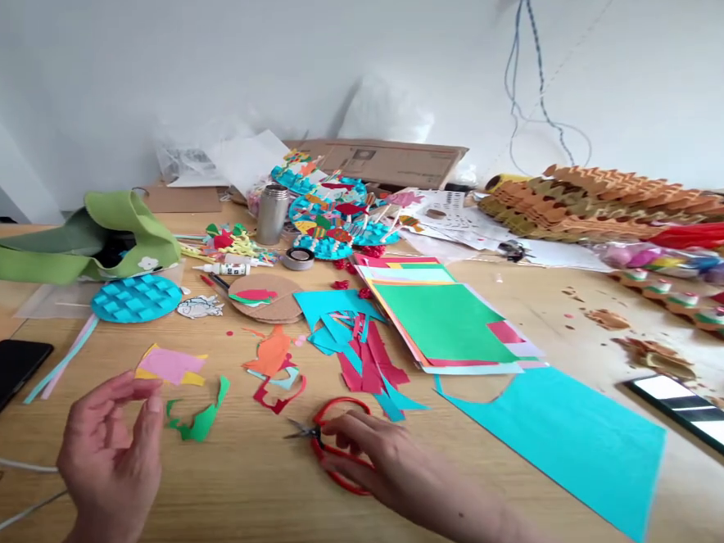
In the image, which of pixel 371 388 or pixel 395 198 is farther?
pixel 395 198

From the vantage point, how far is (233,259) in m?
0.494

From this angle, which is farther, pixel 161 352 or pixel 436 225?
pixel 436 225

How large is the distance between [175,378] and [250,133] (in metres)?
0.955

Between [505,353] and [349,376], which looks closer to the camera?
[349,376]

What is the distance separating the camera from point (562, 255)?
971 mm

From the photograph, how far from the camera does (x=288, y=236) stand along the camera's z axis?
651mm

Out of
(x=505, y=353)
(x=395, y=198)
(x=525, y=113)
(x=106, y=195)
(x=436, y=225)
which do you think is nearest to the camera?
(x=106, y=195)

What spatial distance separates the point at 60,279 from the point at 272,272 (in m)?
0.364

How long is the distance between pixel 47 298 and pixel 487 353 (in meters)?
0.762

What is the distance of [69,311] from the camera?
0.935ft

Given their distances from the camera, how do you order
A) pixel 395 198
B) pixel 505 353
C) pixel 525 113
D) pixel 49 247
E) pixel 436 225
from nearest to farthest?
1. pixel 49 247
2. pixel 505 353
3. pixel 395 198
4. pixel 436 225
5. pixel 525 113

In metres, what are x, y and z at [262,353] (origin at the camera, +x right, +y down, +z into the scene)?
(-0.145, 0.167, 0.367)

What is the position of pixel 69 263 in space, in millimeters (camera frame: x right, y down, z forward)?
(-388, -16, 233)

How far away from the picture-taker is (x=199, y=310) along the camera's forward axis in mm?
377

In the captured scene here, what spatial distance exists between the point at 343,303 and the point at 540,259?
63.3 centimetres

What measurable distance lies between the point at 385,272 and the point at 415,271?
7.3 centimetres

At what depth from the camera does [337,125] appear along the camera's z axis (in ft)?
3.090

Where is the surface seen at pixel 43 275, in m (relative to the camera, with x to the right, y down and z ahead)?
(-0.408, 0.006, 0.211)

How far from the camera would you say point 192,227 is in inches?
22.76

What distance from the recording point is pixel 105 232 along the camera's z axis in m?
0.331

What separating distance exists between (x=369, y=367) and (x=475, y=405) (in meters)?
0.144

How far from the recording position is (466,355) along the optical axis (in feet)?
1.649
